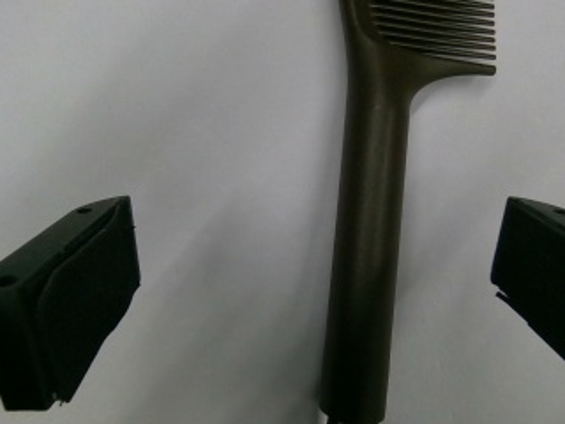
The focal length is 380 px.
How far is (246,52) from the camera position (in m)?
0.122

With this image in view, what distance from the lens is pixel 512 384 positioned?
0.403 ft

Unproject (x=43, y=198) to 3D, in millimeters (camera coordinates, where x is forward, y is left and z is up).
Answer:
(124, 76, 4)

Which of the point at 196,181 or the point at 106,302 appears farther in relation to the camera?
the point at 196,181

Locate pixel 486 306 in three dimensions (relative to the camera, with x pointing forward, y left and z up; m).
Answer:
(0.123, -0.066, -0.031)

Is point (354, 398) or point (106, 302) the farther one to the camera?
point (354, 398)

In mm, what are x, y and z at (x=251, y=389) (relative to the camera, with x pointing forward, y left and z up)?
(124, 10, -57)

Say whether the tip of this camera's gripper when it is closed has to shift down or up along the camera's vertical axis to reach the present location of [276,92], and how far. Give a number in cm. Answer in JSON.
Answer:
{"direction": "up", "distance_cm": 4.0}

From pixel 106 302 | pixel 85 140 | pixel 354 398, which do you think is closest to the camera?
pixel 106 302

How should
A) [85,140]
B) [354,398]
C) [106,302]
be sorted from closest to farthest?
1. [106,302]
2. [354,398]
3. [85,140]

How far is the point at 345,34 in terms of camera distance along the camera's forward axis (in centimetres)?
11.3

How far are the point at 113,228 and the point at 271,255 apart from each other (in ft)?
0.181

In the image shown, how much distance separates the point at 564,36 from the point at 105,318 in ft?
0.508

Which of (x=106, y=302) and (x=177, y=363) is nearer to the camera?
(x=106, y=302)

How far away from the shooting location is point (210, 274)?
0.405 feet

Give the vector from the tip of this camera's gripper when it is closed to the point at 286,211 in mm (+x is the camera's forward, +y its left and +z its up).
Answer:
(12, 11, 2)

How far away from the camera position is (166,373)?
0.406ft

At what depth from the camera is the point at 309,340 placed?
12.3cm

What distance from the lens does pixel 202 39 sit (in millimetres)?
123

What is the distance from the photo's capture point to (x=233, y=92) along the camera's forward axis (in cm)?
12.3

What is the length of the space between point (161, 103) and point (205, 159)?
0.023 meters

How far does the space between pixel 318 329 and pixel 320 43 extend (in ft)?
0.301

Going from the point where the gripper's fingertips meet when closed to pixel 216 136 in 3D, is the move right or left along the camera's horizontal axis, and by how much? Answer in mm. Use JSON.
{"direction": "left", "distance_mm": 34}

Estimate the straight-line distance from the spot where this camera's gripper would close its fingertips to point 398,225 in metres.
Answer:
0.022

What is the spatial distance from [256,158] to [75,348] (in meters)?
0.076

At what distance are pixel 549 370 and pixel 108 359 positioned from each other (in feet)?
0.472

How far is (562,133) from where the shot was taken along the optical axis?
0.122 meters
